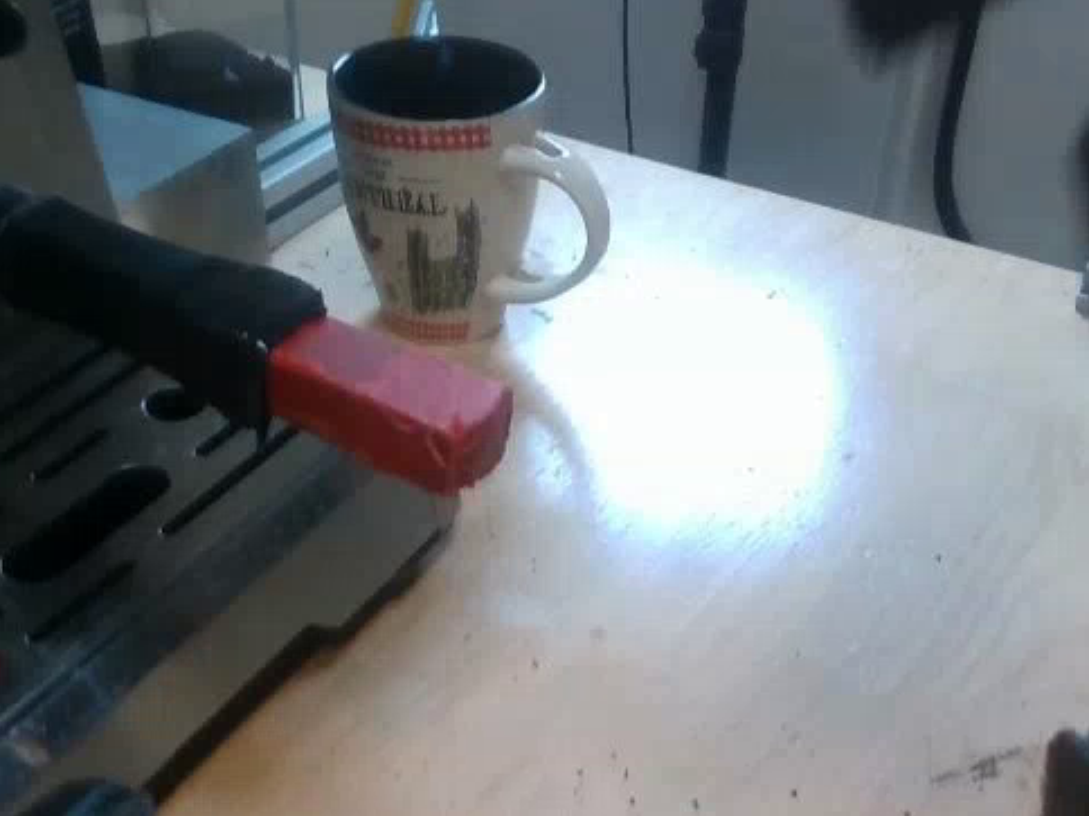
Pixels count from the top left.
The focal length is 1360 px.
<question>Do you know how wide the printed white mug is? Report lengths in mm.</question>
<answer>90</answer>
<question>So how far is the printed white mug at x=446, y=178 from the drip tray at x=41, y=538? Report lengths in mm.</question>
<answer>206</answer>
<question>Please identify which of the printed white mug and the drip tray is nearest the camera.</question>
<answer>drip tray</answer>
